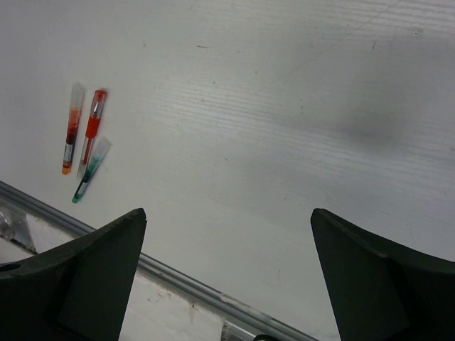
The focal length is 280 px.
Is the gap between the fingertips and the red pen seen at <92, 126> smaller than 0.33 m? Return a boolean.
true
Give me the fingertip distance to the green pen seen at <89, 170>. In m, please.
0.275 m
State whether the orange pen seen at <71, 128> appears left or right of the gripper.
left
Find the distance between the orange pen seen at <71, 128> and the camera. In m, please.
0.340 m
